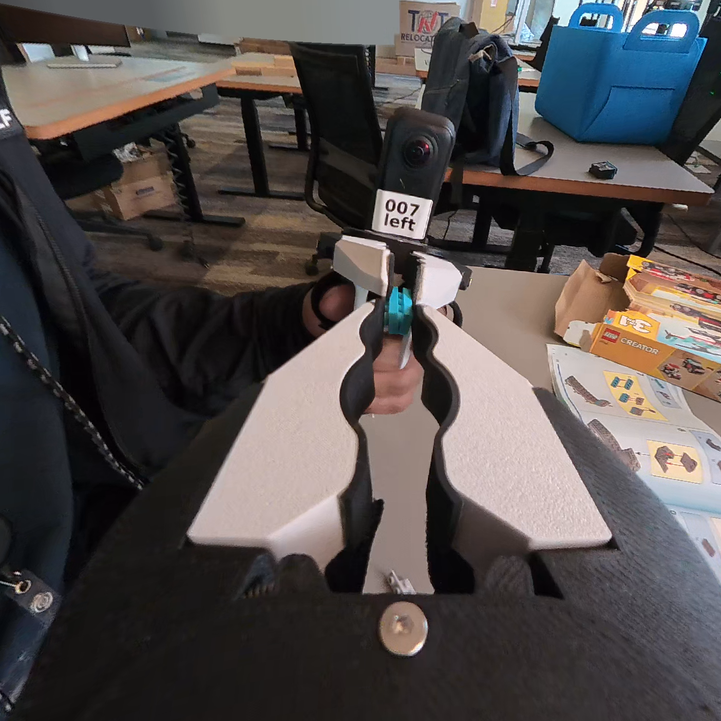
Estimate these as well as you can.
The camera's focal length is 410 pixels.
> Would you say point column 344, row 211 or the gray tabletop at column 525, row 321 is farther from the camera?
point column 344, row 211
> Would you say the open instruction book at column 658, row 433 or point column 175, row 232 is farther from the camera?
point column 175, row 232
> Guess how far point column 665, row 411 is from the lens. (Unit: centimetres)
37.3
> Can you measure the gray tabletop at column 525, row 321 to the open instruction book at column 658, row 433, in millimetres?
210
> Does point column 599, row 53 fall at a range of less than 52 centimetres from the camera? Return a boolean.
false
